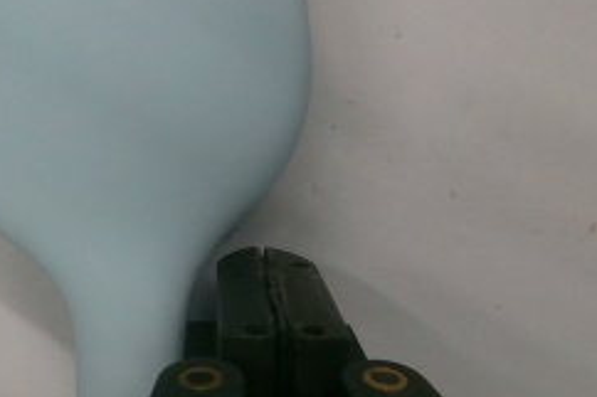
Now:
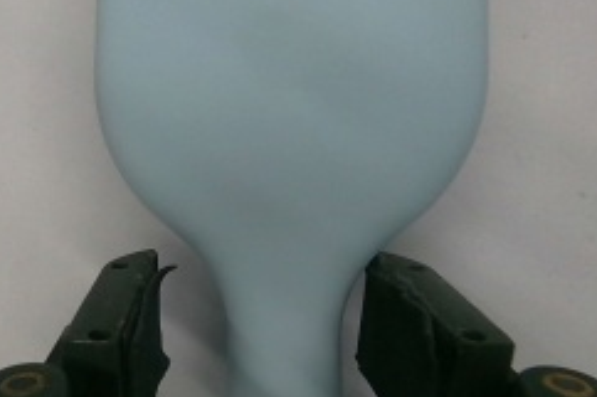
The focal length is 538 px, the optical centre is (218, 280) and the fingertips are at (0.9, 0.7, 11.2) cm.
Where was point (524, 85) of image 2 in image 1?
[395, 84]
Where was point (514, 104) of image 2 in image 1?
[384, 104]
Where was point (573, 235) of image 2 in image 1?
[443, 234]
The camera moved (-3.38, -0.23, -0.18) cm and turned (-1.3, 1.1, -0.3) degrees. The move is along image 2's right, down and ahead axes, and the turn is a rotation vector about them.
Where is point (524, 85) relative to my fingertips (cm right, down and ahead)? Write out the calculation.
Same point in image 1: (395, 84)
Lens distortion: small
With the camera's turn undone = (395, 84) rotated by (1.3, -1.1, 0.3) degrees = (386, 72)
Disparity in x = 386 - 524 = -138 px
Pixels from centre = 386 - 218 = 168 px
Depth = (focal length * move right - pixels from centre * move ahead) / disparity = (538 * (-3.38) - 168 * (-0.18)) / (-138) = (-1818.44 - (-30.24)) / (-138) = -1788.2 / (-138) = 13.0 cm
Right of the camera = (x - centre x) * depth / focal length = (524 - 218) * 13.0 / 538 = 7.4 cm
Down from the camera = (y - centre y) * depth / focal length = (85 - 280) * 13.0 / 538 = -4.7 cm
From the fingertips = (right, down, depth) - fingertips = (7.4, -4.7, 13.0) - (0.9, 0.7, 11.2) = (6.5, -5.4, 1.8) cm
Between the fingers? no
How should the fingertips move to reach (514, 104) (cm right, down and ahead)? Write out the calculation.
Same point in image 1: (384, 104)
Lens distortion: small
With the camera's turn undone = (384, 104) rotated by (1.3, -1.1, 0.3) degrees = (375, 92)
Disparity in x = 375 - 514 = -139 px
Pixels from centre = 375 - 218 = 157 px
Depth = (focal length * move right - pixels from centre * move ahead) / disparity = (538 * (-3.38) - 157 * (-0.18)) / (-139) = (-1818.44 - (-28.26)) / (-139) = -1790.18 / (-139) = 12.9 cm
Right of the camera = (x - centre x) * depth / focal length = (514 - 218) * 12.9 / 538 = 7.1 cm
Down from the camera = (y - centre y) * depth / focal length = (104 - 280) * 12.9 / 538 = -4.2 cm
From the fingertips = (right, down, depth) - fingertips = (7.1, -4.2, 12.9) - (0.9, 0.7, 11.2) = (6.2, -4.9, 1.7) cm
Between the fingers? no
